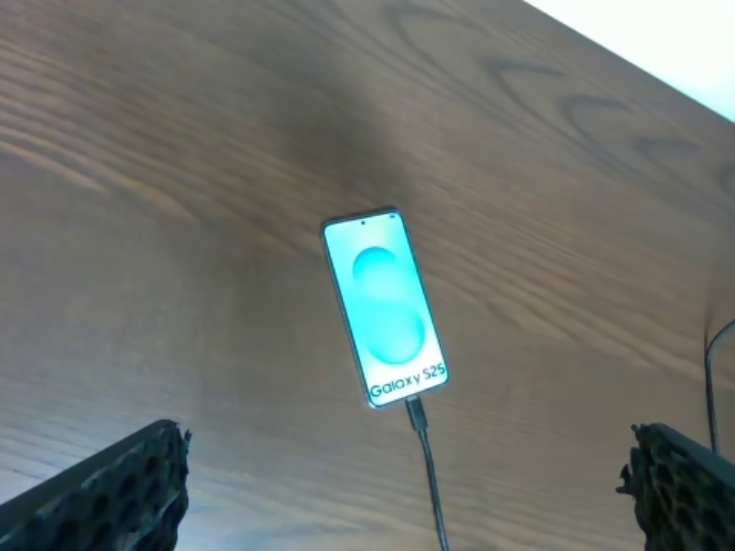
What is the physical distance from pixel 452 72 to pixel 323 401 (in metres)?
0.323

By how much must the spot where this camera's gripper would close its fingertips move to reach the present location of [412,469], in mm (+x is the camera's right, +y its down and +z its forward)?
(28, 114, 283)

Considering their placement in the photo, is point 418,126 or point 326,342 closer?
point 326,342

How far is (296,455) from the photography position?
0.354 meters

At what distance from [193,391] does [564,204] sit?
1.217 feet

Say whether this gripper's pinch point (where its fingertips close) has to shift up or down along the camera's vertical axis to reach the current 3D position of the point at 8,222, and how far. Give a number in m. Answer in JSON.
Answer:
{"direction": "up", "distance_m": 0.067}

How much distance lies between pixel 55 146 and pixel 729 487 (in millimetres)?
400

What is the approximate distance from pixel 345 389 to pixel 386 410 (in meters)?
0.037

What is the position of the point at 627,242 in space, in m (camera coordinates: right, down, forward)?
(0.271, -0.035, 0.497)

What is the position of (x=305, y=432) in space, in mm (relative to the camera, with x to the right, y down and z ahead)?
(-43, 112, 359)

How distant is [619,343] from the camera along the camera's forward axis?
0.466 m

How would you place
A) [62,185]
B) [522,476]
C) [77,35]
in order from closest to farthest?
[62,185], [77,35], [522,476]

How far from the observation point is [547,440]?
0.419 m

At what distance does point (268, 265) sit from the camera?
0.376 metres

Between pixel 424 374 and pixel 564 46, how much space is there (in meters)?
0.395

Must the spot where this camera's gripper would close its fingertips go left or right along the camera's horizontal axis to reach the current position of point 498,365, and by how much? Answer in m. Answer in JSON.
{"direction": "right", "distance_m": 0.106}

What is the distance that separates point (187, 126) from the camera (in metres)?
0.378

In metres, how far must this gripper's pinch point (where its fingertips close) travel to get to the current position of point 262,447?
0.278

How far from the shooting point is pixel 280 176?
1.288 ft

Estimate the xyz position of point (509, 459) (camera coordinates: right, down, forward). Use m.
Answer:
(0.118, 0.153, 0.404)

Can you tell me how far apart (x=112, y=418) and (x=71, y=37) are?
265 mm

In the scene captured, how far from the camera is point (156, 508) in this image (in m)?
0.091

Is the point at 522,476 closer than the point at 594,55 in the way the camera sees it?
Yes

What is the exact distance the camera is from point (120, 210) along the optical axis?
0.352 metres

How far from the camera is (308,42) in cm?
42.5

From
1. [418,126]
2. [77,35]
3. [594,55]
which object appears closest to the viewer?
[77,35]

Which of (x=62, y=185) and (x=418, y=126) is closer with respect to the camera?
(x=62, y=185)
